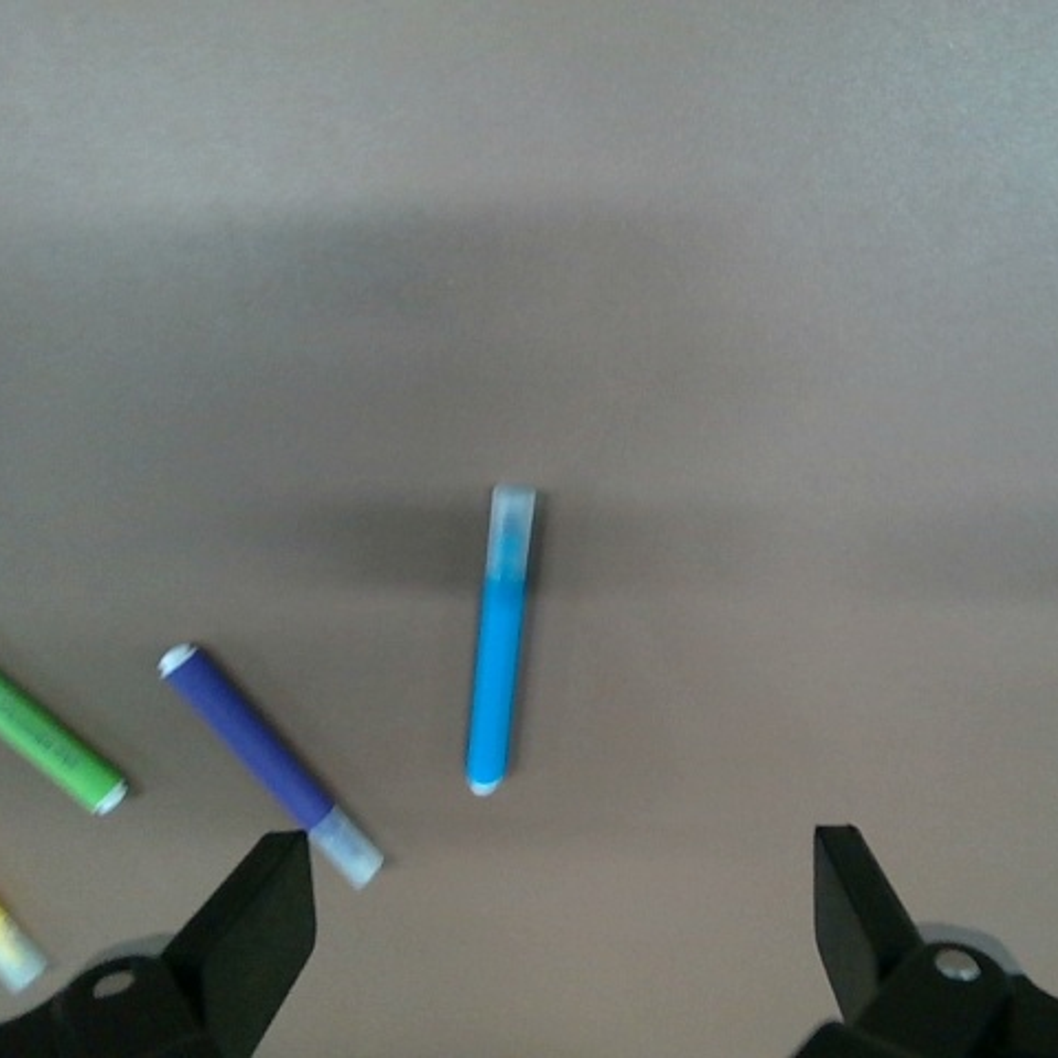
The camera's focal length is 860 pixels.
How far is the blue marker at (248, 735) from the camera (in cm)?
38.0
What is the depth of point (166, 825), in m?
0.396
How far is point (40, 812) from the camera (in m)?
0.401
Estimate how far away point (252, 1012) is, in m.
0.124
